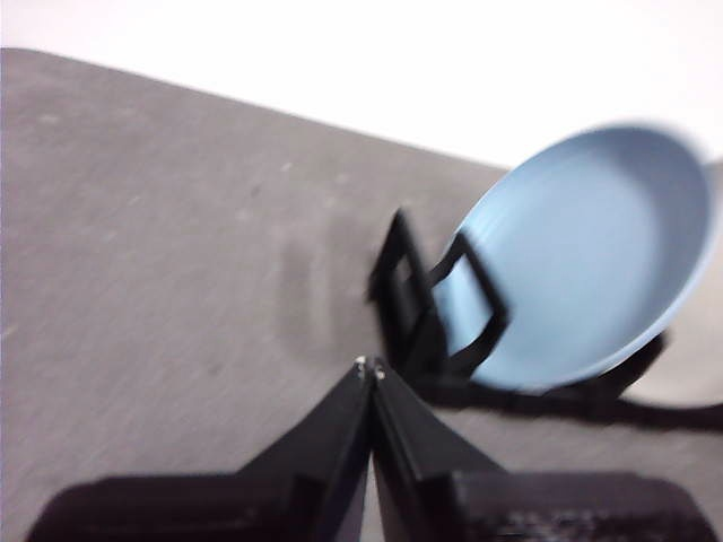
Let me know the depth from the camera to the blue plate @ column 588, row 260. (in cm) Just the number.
35.2

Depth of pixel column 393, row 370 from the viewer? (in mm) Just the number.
330

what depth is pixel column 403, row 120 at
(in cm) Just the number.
76.8

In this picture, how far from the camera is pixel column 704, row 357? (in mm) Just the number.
355

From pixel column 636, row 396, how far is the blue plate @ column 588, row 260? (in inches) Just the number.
4.0

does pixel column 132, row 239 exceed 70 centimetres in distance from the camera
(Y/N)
N

